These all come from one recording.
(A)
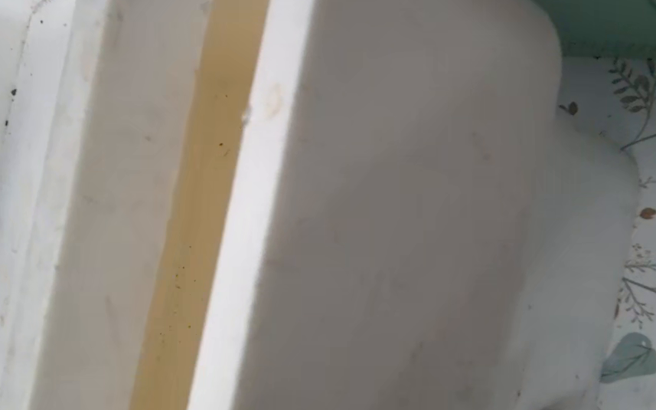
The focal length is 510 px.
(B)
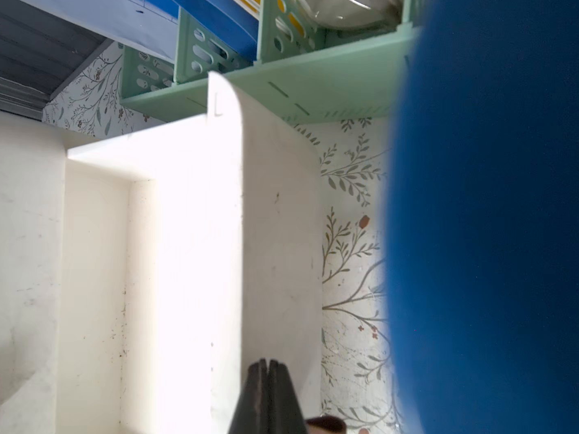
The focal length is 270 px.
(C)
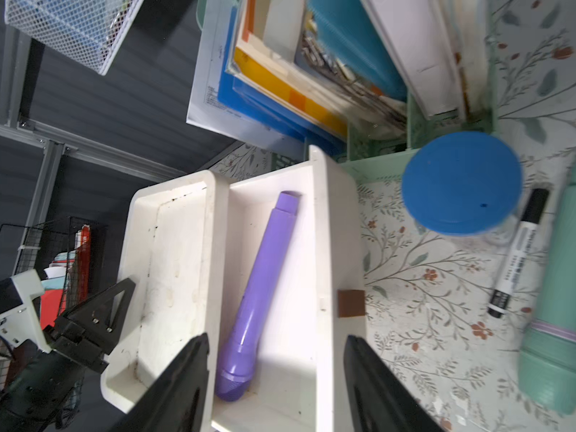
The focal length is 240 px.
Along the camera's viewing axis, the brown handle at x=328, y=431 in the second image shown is 10 centimeters out.
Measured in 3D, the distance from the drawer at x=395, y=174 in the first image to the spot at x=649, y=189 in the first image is 21 centimeters.
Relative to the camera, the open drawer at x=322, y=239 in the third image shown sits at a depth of 21 centimeters.
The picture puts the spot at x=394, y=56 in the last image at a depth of 27 centimeters.
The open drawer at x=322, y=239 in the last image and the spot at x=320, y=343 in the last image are 8 centimeters apart.
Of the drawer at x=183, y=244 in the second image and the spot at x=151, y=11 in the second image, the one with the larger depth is the spot at x=151, y=11 in the second image.
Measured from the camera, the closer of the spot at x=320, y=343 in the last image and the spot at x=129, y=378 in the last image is the spot at x=320, y=343 in the last image.
